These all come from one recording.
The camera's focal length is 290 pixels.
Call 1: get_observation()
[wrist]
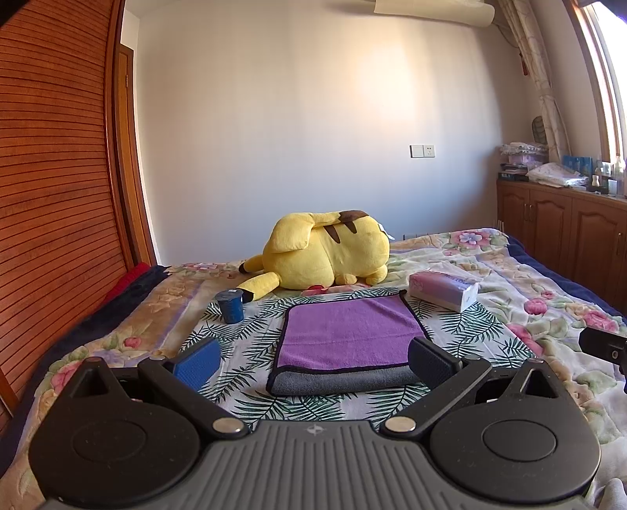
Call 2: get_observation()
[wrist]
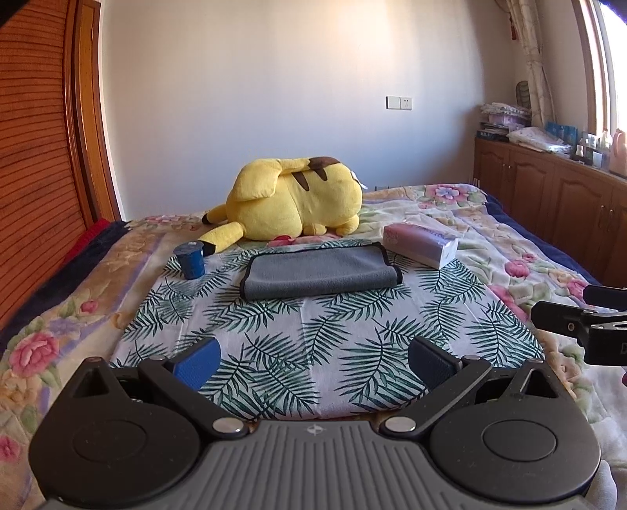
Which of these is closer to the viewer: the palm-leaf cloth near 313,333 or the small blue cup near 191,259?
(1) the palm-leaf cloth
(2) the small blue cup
(1)
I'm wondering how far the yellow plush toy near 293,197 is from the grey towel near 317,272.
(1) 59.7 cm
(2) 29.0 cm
(2)
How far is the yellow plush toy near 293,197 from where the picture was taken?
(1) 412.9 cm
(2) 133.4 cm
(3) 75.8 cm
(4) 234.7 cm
(3)
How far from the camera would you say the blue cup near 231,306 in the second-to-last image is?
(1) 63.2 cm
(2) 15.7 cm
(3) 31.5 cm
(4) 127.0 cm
(1)
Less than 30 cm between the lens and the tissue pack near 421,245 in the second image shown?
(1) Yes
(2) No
(2)
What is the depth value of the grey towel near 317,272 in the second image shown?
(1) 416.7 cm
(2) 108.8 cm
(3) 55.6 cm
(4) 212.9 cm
(3)
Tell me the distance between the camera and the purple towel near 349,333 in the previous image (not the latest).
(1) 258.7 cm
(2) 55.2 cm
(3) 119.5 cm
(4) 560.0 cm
(2)
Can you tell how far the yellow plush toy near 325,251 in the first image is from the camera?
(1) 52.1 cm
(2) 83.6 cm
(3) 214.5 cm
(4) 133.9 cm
(2)
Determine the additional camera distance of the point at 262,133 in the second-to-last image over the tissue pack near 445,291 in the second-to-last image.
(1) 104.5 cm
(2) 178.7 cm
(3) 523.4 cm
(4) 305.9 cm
(1)
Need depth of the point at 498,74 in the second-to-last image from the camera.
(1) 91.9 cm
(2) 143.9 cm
(2)
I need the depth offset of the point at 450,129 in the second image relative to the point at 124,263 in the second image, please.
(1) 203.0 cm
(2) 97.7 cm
(2)
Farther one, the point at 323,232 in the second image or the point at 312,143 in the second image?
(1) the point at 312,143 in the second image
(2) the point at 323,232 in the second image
(1)
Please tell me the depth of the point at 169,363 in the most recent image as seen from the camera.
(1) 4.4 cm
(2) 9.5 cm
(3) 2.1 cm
(2)
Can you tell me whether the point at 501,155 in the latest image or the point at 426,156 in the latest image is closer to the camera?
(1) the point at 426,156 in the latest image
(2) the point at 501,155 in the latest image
(2)
